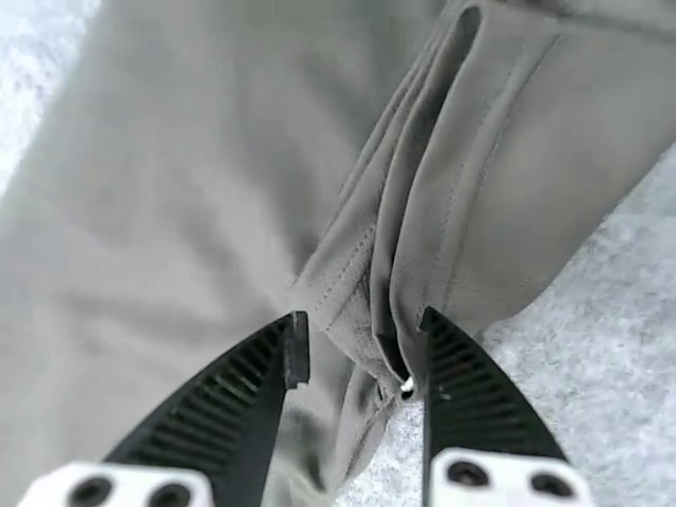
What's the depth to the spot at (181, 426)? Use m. 0.088 m
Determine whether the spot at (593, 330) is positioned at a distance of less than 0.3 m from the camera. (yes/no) Yes
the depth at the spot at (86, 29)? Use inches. 5.6 in
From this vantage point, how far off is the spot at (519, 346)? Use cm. 16.0 cm
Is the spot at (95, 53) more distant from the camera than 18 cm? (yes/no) No
